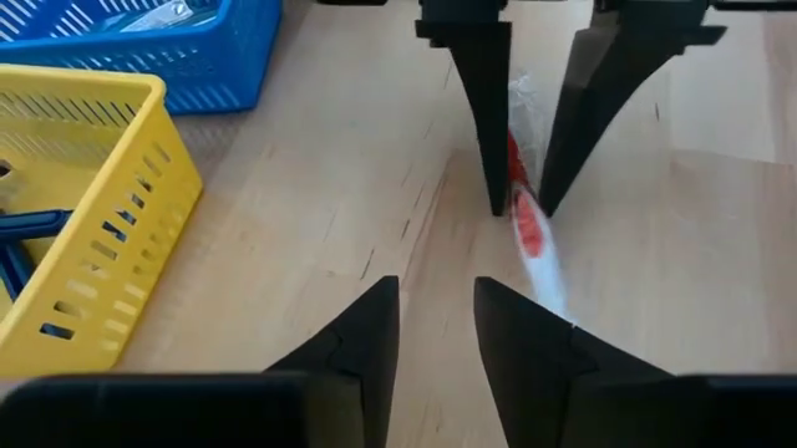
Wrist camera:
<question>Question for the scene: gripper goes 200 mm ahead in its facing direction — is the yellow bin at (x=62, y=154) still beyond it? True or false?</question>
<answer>false</answer>
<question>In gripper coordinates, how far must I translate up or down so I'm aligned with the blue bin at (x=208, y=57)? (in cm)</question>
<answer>Up 6.6 cm.</answer>
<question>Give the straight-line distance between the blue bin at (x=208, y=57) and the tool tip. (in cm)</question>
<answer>Approximately 14.8 cm.</answer>
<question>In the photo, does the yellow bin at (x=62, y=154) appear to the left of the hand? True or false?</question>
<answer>true</answer>
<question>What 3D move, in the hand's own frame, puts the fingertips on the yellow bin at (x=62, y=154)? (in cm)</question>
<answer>Left 17.9 cm, up 2.2 cm, forward 10.1 cm.</answer>
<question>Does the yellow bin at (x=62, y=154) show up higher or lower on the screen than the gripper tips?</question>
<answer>Higher.</answer>
